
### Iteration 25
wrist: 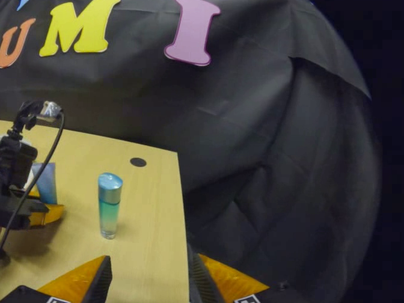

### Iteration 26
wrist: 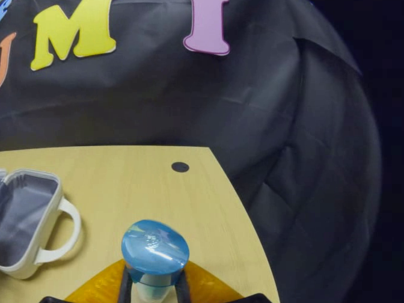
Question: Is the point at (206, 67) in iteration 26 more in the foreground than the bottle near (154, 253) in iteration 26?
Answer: no

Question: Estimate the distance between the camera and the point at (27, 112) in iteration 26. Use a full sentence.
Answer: Measured from the camera, the point at (27, 112) in iteration 26 is 20.8 in away.

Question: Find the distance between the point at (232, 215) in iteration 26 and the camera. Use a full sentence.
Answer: Measured from the camera, the point at (232, 215) in iteration 26 is 19.1 in away.

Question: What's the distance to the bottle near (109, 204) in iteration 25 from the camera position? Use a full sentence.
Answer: The z-distance from the camera to the bottle near (109, 204) in iteration 25 is 11.6 in.

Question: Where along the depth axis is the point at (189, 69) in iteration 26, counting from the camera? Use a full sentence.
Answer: Seen from the camera, the point at (189, 69) in iteration 26 lies at a depth of 24.5 in.

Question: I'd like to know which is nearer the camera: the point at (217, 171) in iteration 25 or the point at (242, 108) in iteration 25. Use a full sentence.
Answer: The point at (217, 171) in iteration 25 and the point at (242, 108) in iteration 25 differ in depth, and the closer of them is the point at (242, 108) in iteration 25.

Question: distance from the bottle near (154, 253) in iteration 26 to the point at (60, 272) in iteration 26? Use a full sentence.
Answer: A straight line from the bottle near (154, 253) in iteration 26 to the point at (60, 272) in iteration 26 would be 13.5 in long.

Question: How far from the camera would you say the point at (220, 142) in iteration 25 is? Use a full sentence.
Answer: The distance between the lens and the point at (220, 142) in iteration 25 is 32.5 in.

